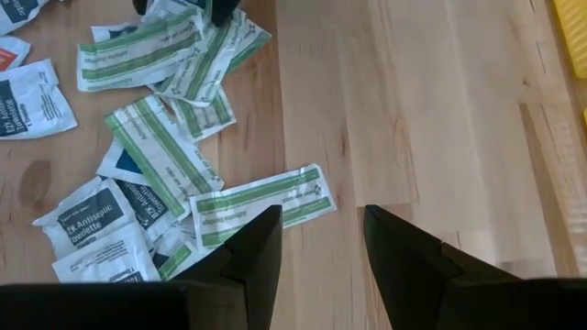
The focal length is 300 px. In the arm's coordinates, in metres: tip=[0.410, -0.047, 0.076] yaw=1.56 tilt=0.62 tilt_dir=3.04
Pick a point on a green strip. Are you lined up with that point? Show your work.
Green strip: at (213, 204)
Spot straight below the gripper: (307, 227)
Error right in the image ≈ -0.059 m
Error up in the image ≈ 0.013 m
Image right, in the arm's axes = (cos(yaw), sin(yaw)) = (cos(1.56), sin(1.56)) = (0.011, 1.000)
Image up, in the arm's axes = (-sin(yaw), cos(yaw)) = (-1.000, 0.011)
Move = error right × image right + error up × image up = -0.059 × (0.011, 1.000) + 0.013 × (-1.000, 0.011) = (-0.014, -0.059) m
Target = tip + move = (0.410, -0.047) + (-0.014, -0.059) = (0.396, -0.106) m
Length of the move = √((-0.014)² + (-0.059)²) = 0.061 m
Lined up (within 0.02 m)? 0.061 ≥ 0.02, so no
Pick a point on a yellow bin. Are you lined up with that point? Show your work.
Yellow bin: at (573, 32)
Spot straight below the gripper: (307, 227)
Error right in the image ≈ 0.204 m
Error up in the image ≈ 0.148 m
Image right, in the arm's axes = (cos(yaw), sin(yaw)) = (cos(1.56), sin(1.56)) = (0.011, 1.000)
Image up, in the arm's axes = (-sin(yaw), cos(yaw)) = (-1.000, 0.011)
Move = error right × image right + error up × image up = 0.204 × (0.011, 1.000) + 0.148 × (-1.000, 0.011) = (-0.146, 0.206) m
Target = tip + move = (0.410, -0.047) + (-0.146, 0.206) = (0.264, 0.159) m
Length of the move = √((-0.146)² + 0.206²) = 0.252 m
Lined up (within 0.02 m)? 0.252 ≥ 0.02, so no
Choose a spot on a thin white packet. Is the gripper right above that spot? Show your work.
Thin white packet: at (38, 115)
Spot straight below the gripper: (307, 227)
Error right in the image ≈ -0.172 m
Error up in the image ≈ 0.067 m
Image right, in the arm's axes = (cos(yaw), sin(yaw)) = (cos(1.56), sin(1.56)) = (0.011, 1.000)
Image up, in the arm's axes = (-sin(yaw), cos(yaw)) = (-1.000, 0.011)
Move = error right × image right + error up × image up = -0.172 × (0.011, 1.000) + 0.067 × (-1.000, 0.011) = (-0.069, -0.171) m
Target = tip + move = (0.410, -0.047) + (-0.069, -0.171) = (0.341, -0.218) m
Length of the move = √((-0.069)² + (-0.171)²) = 0.184 m
Lined up (within 0.02 m)? 0.184 ≥ 0.02, so no
